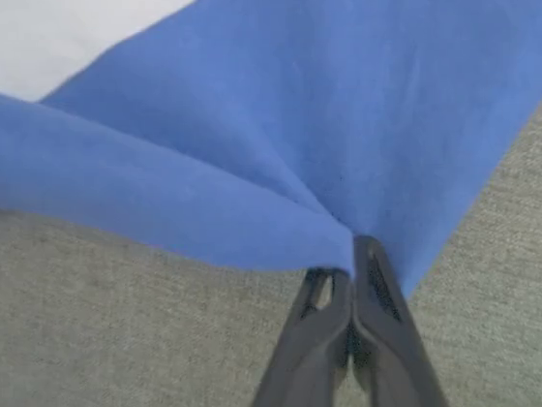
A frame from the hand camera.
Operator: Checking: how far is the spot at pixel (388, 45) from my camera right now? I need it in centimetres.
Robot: 11.1
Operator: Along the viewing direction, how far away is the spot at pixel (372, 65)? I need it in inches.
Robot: 4.4
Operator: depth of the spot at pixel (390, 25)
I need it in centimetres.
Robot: 11.2
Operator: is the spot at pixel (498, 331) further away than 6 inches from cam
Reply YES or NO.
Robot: NO.
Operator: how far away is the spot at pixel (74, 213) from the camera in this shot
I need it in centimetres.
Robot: 11.9
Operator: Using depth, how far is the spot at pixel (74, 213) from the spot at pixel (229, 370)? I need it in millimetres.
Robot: 55
